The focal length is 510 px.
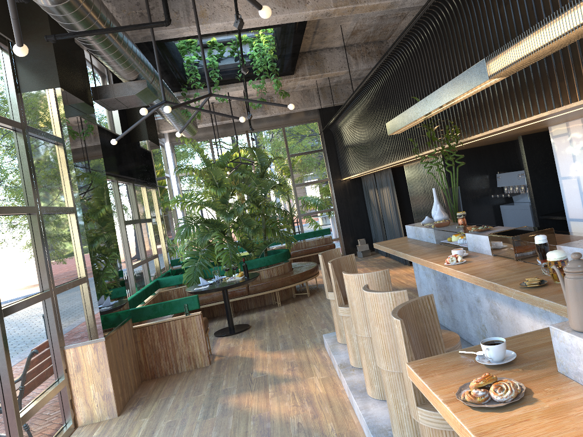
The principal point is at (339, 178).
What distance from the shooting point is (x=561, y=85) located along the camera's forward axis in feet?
12.0

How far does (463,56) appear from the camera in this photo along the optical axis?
17.0 ft

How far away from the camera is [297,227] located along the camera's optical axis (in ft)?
44.2

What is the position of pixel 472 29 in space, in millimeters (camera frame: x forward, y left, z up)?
(4877, -1282, 1431)

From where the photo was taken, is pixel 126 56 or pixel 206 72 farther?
pixel 126 56

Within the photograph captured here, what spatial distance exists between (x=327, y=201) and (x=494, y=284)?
10.7 m

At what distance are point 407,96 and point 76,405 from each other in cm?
528

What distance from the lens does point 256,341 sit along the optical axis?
6.72 meters

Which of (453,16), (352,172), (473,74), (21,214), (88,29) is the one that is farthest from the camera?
(352,172)

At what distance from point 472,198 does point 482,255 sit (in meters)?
3.75

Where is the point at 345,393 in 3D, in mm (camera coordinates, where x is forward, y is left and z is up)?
(4430, -57, -1889)

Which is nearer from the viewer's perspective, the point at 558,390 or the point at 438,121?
the point at 558,390

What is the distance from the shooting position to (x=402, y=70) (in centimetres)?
706

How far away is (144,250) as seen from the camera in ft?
28.7

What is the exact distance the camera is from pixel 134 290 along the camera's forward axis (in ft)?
25.5

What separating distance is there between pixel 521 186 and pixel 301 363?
375 centimetres

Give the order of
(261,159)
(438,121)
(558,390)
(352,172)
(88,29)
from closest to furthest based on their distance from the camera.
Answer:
(558,390) → (88,29) → (438,121) → (261,159) → (352,172)

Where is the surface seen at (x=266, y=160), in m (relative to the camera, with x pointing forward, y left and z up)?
(9.92, 1.43, 0.35)

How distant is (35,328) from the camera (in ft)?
14.8

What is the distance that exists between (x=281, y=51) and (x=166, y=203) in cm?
380

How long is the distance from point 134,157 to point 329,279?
512 centimetres

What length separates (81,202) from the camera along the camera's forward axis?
16.3 feet

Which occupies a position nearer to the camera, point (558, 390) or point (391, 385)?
point (558, 390)
